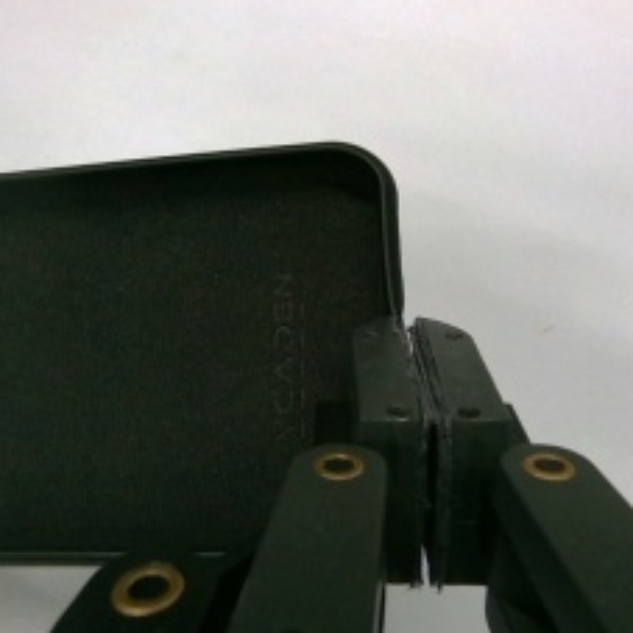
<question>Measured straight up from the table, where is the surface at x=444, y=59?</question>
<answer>0.000 metres.</answer>
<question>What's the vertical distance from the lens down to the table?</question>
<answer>0.176 metres.</answer>
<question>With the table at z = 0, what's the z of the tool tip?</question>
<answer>0.073 metres.</answer>
